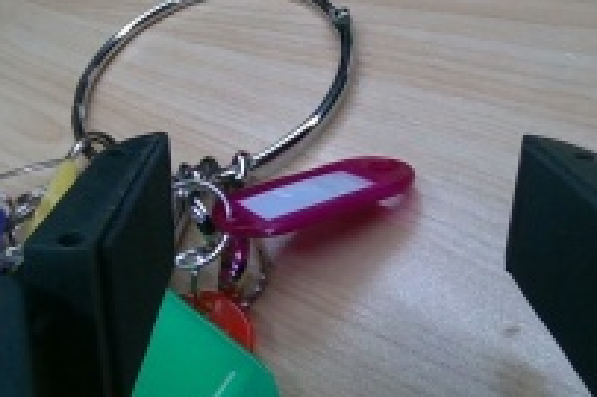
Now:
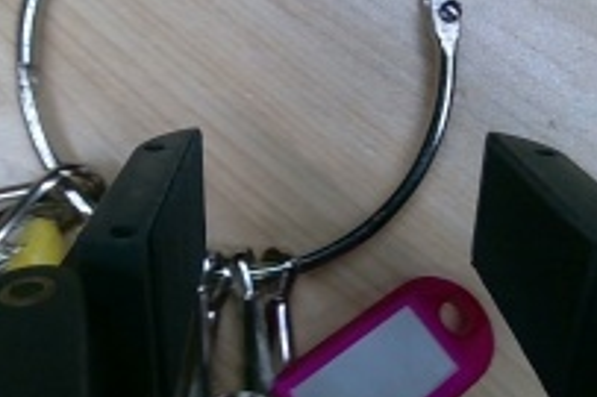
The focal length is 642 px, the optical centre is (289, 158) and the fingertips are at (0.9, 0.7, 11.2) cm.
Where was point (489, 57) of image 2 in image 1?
[377, 37]
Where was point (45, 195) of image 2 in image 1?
[78, 151]
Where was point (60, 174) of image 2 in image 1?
[87, 137]
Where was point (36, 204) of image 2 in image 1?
[71, 157]
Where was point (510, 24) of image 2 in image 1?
[389, 21]
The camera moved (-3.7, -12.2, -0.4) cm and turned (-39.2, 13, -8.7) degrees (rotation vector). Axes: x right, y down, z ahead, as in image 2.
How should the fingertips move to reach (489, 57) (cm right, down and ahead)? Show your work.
Match in image 1: (377, 37)
Lens distortion: small
With the camera's turn undone = (377, 37) rotated by (39.2, -13, 8.7) degrees = (303, -583)
Disparity in y = -583 - 57 = -640 px
Pixels from centre = -583 - 158 = -741 px
Depth = (focal length * move down - pixels from centre * move ahead) / disparity = (642 * (-12.2) - (-741) * (-0.4)) / (-640) = (-7832.4 - 296.4) / (-640) = -8128.8 / (-640) = 12.7 cm
Right of the camera = (x - centre x) * depth / focal length = (489 - 289) * 12.7 / 642 = 4.0 cm
Down from the camera = (y - centre y) * depth / focal length = (57 - 158) * 12.7 / 642 = -2.0 cm
Offset = (right, down, depth) - fingertips = (4.0, -2.0, 12.7) - (0.9, 0.7, 11.2) = (3.1, -2.7, 1.5) cm
Between the fingers? no
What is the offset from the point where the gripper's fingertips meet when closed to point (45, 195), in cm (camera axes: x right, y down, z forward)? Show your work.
Match in image 1: (78, 151)
Lens distortion: small
With the camera's turn undone = (78, 151) rotated by (39.2, -13, 8.7) degrees = (-169, -493)
Disparity in y = -493 - 195 = -688 px
Pixels from centre = -493 - 158 = -651 px
Depth = (focal length * move down - pixels from centre * move ahead) / disparity = (642 * (-12.2) - (-651) * (-0.4)) / (-688) = (-7832.4 - 260.4) / (-688) = -8092.8 / (-688) = 11.8 cm
Right of the camera = (x - centre x) * depth / focal length = (45 - 289) * 11.8 / 642 = -4.5 cm
Down from the camera = (y - centre y) * depth / focal length = (195 - 158) * 11.8 / 642 = 0.7 cm
Offset = (right, down, depth) - fingertips = (-4.5, 0.7, 11.8) - (0.9, 0.7, 11.2) = (-5.4, 0.0, 0.6) cm
Between the fingers? no
